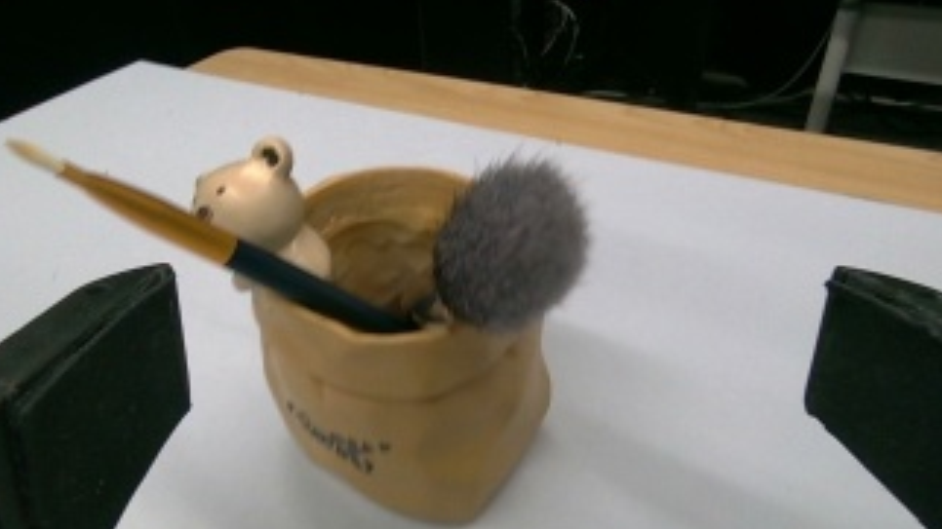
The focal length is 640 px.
is the fluffy grey brush thinner than 44 mm across
A: Yes
B: No
Answer: A
